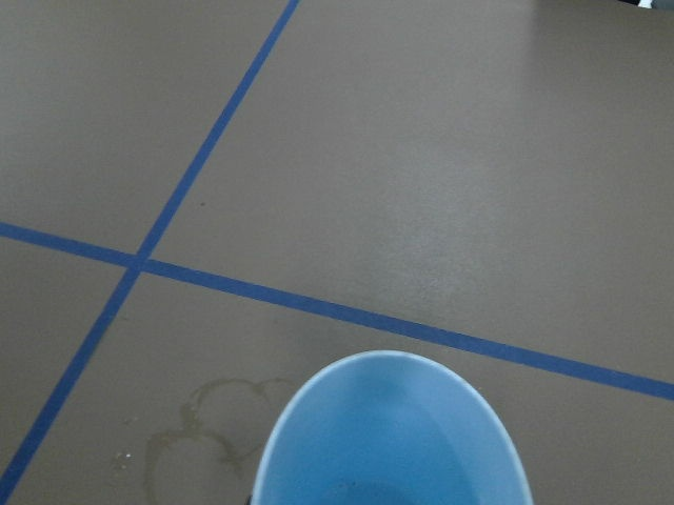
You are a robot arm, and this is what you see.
What is the depth value of the point at (449, 463)?
=> 15.7 centimeters
If I'm looking through this camera, how far away is the point at (350, 167)?
=> 36.7 centimeters
What distance separates the point at (615, 423) from the camera?
=> 27.2 centimeters
closer one? the point at (364, 386) / the point at (242, 66)
=> the point at (364, 386)
Estimate the camera's range to the point at (498, 134).
=> 38.5 centimeters
does the point at (286, 184) sit further than 77 centimeters away from the lens
Reply YES or NO.
=> NO
